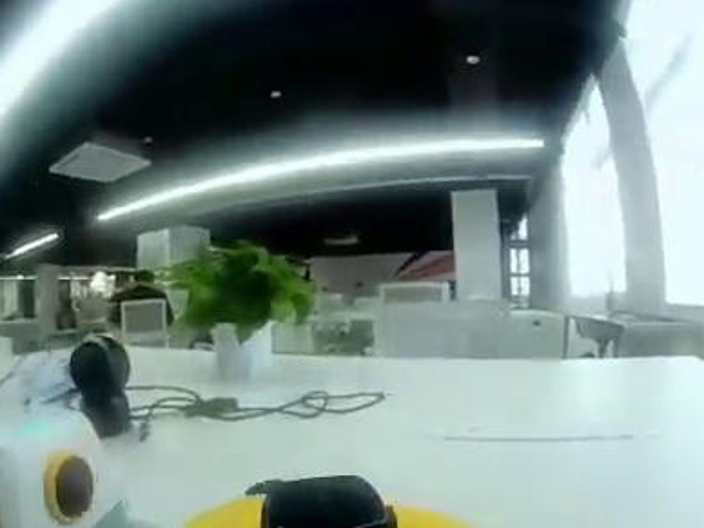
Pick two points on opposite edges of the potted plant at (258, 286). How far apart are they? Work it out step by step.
Real size: about 26.5 cm
Edge pixels: (197, 331), (292, 263)
Size in pixels = sqrt((292 - 197)^2 + (331 - 263)^2) = 117 px
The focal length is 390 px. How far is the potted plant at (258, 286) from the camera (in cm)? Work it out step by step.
Depth = focal length * real size / size in pixels = 390 * 26.5 / 117 = 88.3 cm
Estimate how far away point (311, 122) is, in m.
3.314
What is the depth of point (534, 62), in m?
2.281
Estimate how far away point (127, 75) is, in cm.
212.1
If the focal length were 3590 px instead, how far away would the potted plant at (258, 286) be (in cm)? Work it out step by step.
Depth = focal length * real size / size in pixels = 3590 * 26.5 / 117 = 813.1 cm
